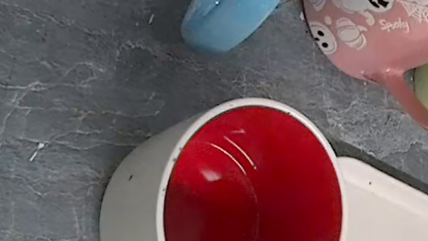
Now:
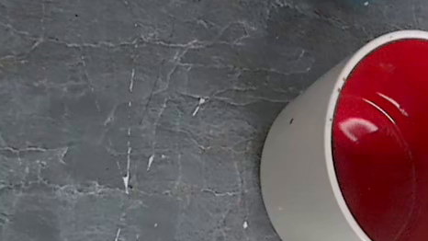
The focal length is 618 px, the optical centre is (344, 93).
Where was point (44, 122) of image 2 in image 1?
out of view
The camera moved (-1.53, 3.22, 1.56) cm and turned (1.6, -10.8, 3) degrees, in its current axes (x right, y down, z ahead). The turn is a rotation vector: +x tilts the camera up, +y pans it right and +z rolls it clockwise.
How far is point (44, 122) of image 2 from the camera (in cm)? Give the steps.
Same point in image 1: out of view, so can't triangulate
Depth by eye ≈ 24.7 cm
